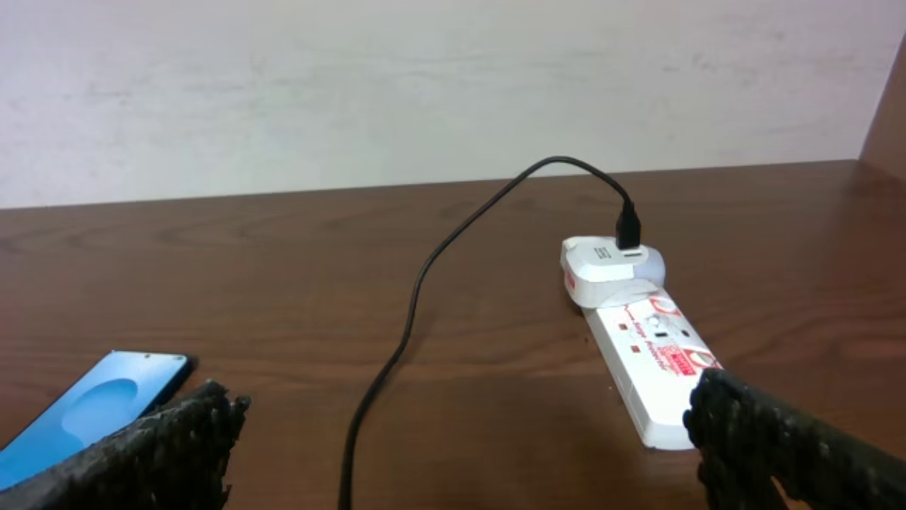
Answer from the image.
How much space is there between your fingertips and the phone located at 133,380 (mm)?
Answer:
329mm, roughly.
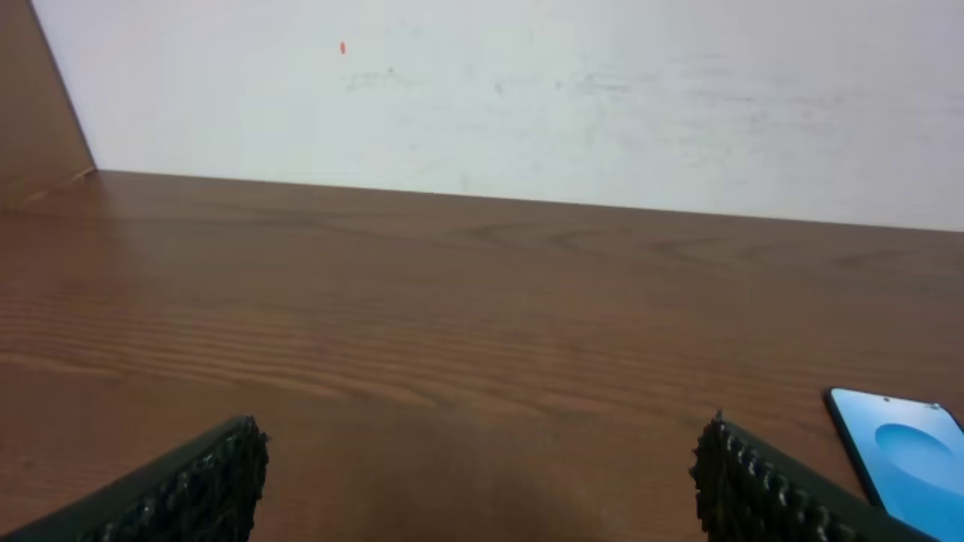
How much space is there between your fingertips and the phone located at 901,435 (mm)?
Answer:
346mm, roughly.
